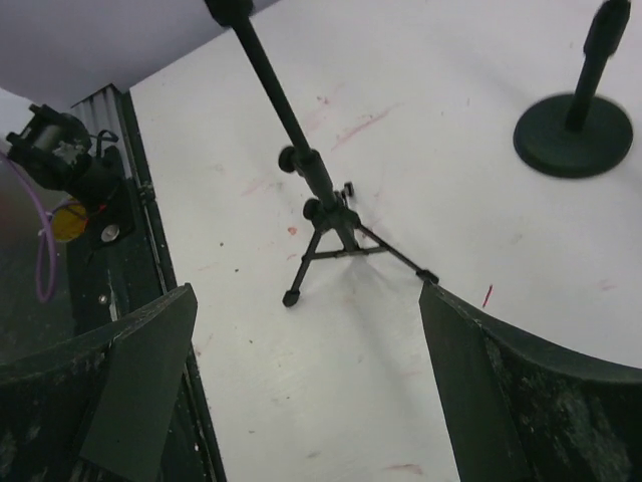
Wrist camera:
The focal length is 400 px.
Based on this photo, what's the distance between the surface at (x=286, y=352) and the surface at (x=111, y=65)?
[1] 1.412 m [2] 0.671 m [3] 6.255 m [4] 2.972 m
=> 2
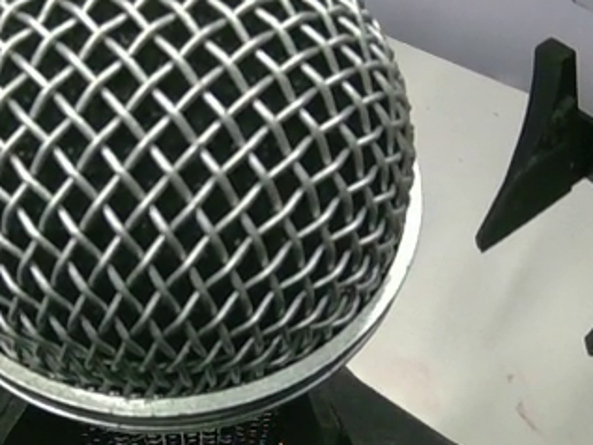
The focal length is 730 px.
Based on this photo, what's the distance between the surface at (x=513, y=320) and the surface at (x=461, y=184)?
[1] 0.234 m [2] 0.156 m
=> 2
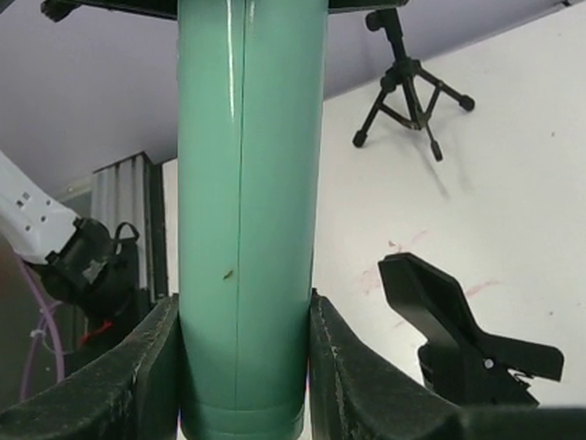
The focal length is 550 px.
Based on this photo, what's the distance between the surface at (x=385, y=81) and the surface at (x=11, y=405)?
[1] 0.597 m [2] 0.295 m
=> 1
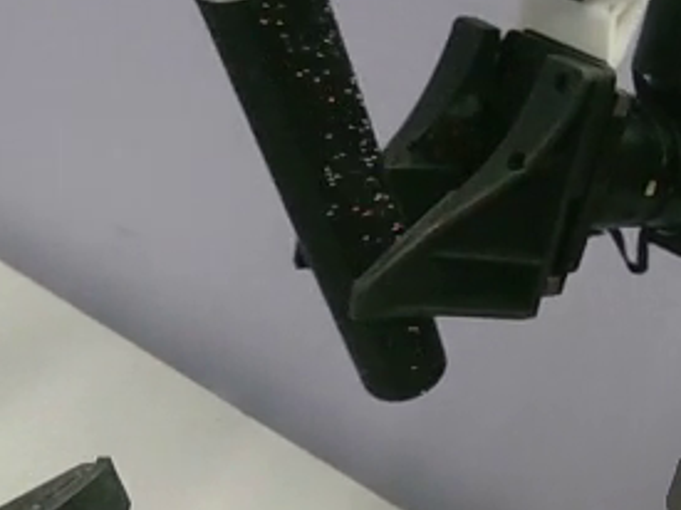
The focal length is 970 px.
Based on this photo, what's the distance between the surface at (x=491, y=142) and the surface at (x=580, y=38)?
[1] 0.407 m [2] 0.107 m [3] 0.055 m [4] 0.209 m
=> 3
